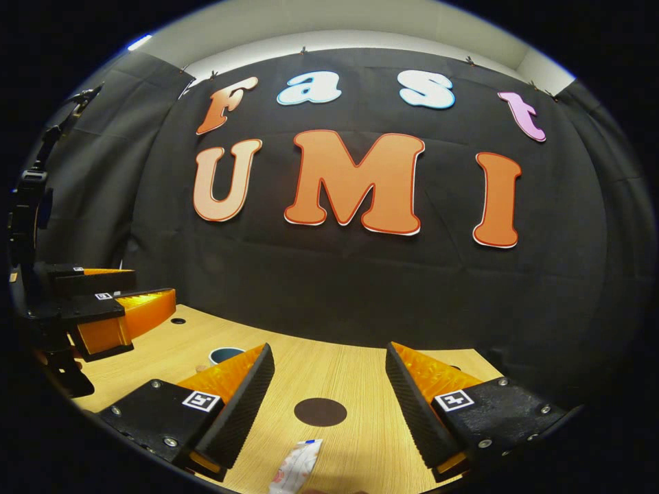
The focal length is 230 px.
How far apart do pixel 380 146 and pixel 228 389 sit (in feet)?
1.993

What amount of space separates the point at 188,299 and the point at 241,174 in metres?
0.560

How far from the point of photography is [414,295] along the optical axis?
1.718 feet

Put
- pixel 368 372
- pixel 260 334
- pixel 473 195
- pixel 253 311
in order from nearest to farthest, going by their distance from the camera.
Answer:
pixel 368 372
pixel 473 195
pixel 260 334
pixel 253 311

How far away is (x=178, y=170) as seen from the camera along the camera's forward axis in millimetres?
651

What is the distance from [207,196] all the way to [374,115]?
1.989 ft

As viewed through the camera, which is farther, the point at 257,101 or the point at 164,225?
the point at 164,225

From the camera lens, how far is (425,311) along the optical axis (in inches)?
20.47

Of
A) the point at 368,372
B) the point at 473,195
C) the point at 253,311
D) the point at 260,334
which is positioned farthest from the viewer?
the point at 253,311

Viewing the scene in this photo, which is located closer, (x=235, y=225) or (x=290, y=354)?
(x=290, y=354)

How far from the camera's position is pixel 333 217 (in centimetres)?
55.6

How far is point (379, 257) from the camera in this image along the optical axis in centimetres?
53.7

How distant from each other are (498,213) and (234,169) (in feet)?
2.592

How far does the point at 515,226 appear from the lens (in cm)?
43.3

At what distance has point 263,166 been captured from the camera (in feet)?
1.955

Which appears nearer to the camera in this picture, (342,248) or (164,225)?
(342,248)

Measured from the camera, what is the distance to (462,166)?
464mm

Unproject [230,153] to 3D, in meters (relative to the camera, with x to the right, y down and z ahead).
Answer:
(-0.334, -0.362, 0.627)

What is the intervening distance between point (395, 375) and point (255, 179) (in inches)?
25.42

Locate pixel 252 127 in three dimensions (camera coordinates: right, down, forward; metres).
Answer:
(-0.255, -0.456, 0.604)

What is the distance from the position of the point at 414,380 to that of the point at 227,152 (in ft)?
2.641

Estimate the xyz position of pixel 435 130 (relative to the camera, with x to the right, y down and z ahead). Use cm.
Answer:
(29.2, -36.8, 47.5)

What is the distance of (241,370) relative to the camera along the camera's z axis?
0.324 ft
